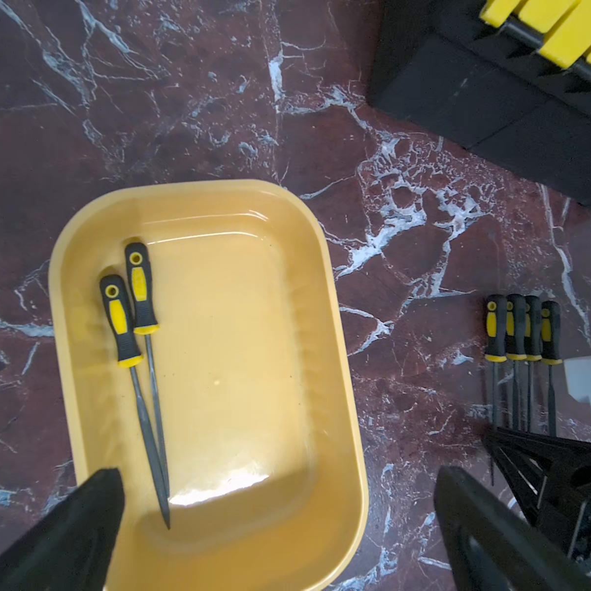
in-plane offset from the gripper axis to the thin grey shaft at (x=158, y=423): Left: 87 mm / down: 99 mm.
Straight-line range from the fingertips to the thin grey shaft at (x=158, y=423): 174 mm.
